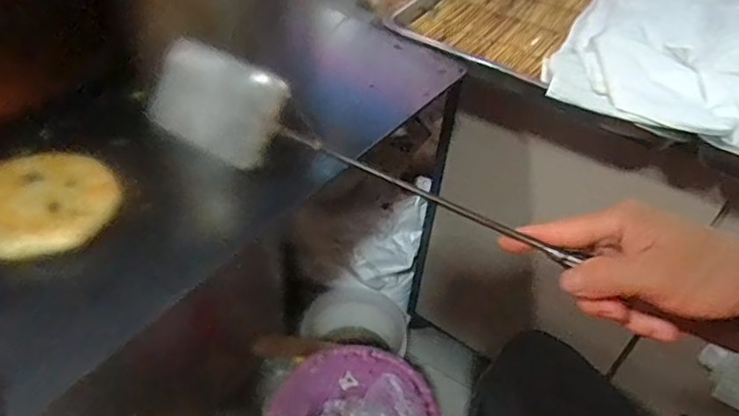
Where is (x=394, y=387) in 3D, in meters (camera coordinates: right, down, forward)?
(0.042, 0.301, 0.956)

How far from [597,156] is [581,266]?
431 mm

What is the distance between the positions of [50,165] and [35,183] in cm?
2.1

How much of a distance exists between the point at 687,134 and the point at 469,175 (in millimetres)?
388

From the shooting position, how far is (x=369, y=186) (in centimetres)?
108.6

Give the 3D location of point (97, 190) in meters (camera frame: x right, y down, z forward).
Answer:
(-0.206, -0.013, 0.431)

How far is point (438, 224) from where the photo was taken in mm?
1081

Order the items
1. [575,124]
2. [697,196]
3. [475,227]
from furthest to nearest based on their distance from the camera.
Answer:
[475,227]
[697,196]
[575,124]

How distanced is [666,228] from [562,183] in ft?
1.646

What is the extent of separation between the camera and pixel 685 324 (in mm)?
359

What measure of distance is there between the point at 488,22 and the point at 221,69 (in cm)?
49.2

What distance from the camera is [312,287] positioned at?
118.9 centimetres

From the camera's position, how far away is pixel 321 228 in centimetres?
114.5

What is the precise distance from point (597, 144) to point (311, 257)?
0.634 metres

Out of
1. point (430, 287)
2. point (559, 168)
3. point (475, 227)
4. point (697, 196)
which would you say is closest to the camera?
point (697, 196)

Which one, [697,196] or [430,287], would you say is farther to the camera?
[430,287]

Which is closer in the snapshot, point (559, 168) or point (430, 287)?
point (559, 168)

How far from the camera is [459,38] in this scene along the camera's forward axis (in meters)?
0.768

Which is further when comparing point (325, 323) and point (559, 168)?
point (325, 323)

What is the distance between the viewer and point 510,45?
0.777 metres

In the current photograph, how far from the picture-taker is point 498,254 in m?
1.029

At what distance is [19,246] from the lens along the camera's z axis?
387 mm

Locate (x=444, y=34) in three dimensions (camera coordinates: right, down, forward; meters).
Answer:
(0.101, -0.234, 0.774)
